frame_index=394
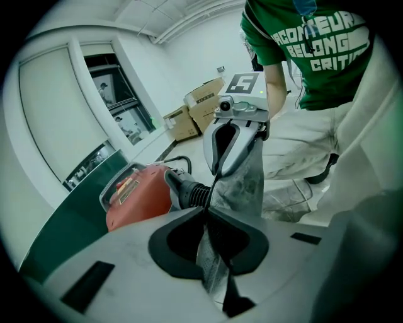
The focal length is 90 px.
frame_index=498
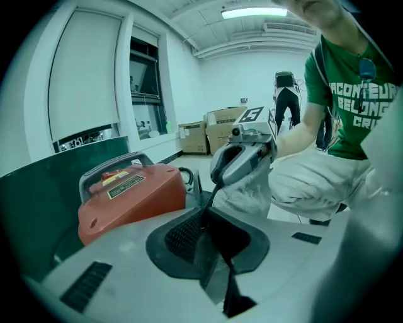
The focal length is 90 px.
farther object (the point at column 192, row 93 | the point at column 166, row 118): The point at column 192, row 93.
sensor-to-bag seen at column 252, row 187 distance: 14.2cm.
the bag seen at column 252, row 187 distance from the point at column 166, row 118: 179.5cm.
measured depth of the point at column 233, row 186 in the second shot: 13.5cm.
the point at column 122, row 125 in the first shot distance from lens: 115.4cm.
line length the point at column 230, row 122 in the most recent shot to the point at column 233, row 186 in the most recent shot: 114.9cm.
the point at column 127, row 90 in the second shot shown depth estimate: 73.5cm.
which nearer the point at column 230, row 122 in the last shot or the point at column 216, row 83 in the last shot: The point at column 230, row 122 in the last shot.
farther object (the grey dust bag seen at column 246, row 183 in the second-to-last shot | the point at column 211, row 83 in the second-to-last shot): The point at column 211, row 83 in the second-to-last shot.
